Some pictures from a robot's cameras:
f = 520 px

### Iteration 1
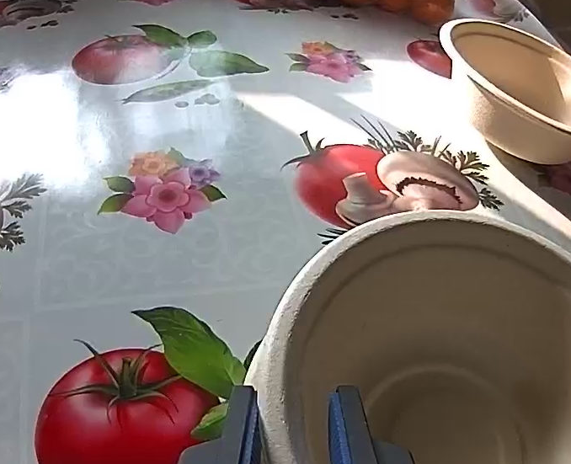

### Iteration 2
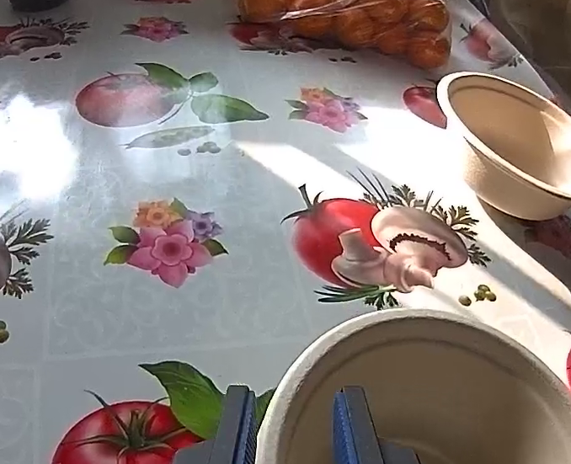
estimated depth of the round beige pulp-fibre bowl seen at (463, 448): 18.9 cm
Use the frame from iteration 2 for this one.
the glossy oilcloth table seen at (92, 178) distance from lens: 28.0 cm
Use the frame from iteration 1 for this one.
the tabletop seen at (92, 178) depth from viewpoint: 24.7 cm
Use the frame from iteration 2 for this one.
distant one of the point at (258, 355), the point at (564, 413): The point at (258, 355)
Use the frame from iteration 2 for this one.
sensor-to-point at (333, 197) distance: 30.2 cm
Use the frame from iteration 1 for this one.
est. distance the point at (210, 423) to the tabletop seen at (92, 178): 14.0 cm
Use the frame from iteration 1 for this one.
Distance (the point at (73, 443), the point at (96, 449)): 0.9 cm
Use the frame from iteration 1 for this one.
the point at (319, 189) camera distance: 26.1 cm
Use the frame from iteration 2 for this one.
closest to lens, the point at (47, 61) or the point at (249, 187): The point at (249, 187)
